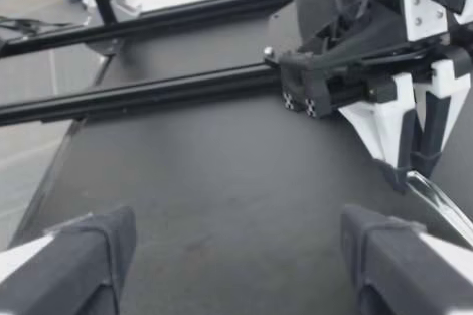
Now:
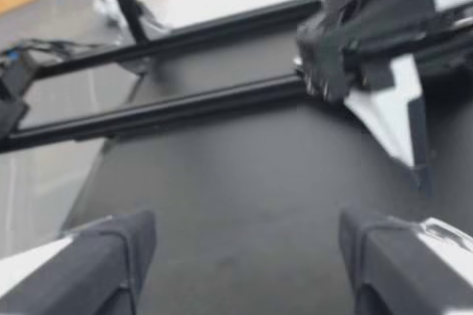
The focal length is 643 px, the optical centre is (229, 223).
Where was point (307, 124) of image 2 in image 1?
[274, 113]
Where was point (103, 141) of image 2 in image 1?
[70, 123]
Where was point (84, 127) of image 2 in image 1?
[51, 108]
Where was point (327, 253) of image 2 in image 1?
[292, 239]
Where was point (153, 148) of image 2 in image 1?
[121, 131]
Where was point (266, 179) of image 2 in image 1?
[233, 166]
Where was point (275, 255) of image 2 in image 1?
[241, 240]
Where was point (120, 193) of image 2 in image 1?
[88, 176]
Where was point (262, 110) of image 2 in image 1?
[230, 97]
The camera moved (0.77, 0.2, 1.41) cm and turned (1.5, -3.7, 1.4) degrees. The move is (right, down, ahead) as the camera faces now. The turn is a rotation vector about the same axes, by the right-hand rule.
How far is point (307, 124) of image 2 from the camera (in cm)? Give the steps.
Same point in image 1: (274, 113)
Lens distortion: small
Without the rotation = (274, 113) rotated by (-1.5, 3.7, -1.4) degrees = (313, 128)
Shift in x = 313 - 307 = 6 px, too small to triangulate
Depth by eye ≈ 59.7 cm
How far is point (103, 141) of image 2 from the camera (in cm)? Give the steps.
Same point in image 1: (70, 123)
Lens distortion: small
Without the rotation = (70, 123) rotated by (-1.5, 3.7, -1.4) degrees = (112, 145)
Shift in x = 112 - 103 = 9 px, too small to triangulate
Depth by eye ≈ 71.5 cm
